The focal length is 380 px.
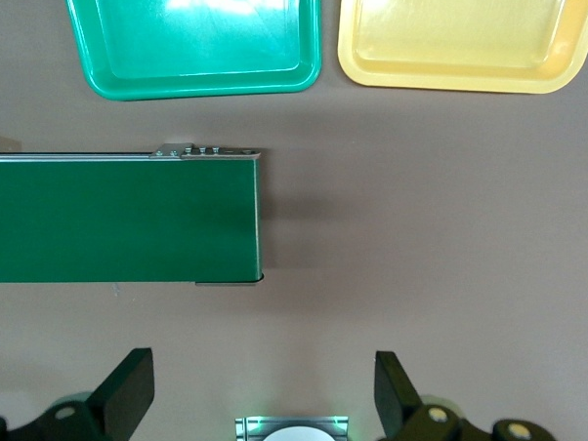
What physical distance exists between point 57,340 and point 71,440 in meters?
0.587

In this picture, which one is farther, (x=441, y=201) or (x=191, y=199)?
(x=441, y=201)

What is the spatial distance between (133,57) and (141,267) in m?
0.237

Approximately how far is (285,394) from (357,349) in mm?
149

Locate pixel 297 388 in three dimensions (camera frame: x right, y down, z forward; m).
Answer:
(0.006, 0.280, 0.623)

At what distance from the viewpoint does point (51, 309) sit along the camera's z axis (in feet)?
1.805

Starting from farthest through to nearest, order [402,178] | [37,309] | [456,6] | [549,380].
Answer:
[549,380], [37,309], [402,178], [456,6]

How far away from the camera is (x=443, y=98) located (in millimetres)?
439

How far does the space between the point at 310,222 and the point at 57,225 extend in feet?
0.975

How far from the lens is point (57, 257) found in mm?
432

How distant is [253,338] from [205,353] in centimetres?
8.2

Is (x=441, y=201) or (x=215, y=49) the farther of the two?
(x=441, y=201)

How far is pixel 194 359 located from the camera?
0.594 metres

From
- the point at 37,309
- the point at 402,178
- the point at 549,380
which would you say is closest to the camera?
the point at 402,178

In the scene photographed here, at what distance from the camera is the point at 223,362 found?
59.7cm

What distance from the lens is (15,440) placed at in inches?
3.94

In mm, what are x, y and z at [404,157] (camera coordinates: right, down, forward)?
(137, -78, 467)

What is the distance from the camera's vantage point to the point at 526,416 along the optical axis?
26.09 inches

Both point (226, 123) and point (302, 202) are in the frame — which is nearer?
point (226, 123)

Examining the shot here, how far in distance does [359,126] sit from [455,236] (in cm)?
20.5

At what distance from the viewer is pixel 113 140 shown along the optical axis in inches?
17.78

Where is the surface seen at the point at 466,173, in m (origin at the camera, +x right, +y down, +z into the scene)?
(0.217, -0.060, 0.476)

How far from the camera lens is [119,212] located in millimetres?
413
